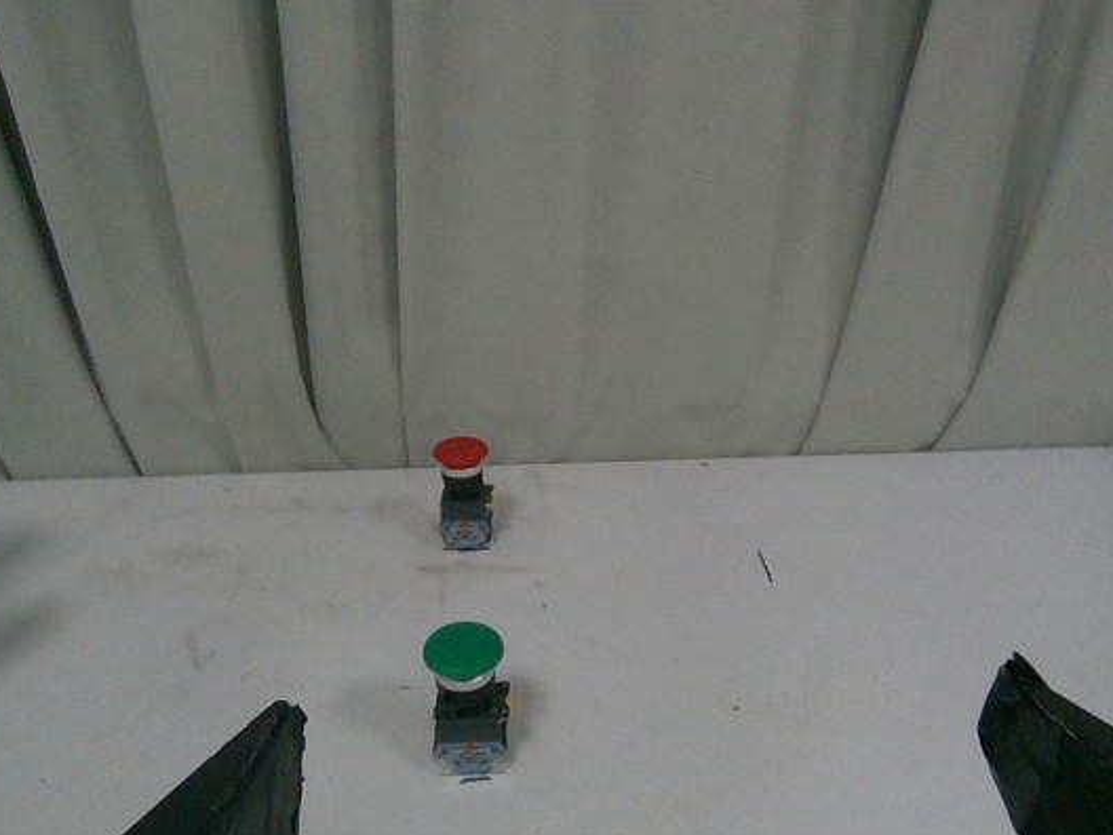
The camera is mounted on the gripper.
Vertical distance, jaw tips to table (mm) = 269
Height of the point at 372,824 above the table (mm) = 0
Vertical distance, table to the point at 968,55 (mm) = 307
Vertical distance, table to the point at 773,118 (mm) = 272
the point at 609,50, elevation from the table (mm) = 313
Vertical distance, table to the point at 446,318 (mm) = 138
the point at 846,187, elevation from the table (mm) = 225
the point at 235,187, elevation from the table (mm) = 237
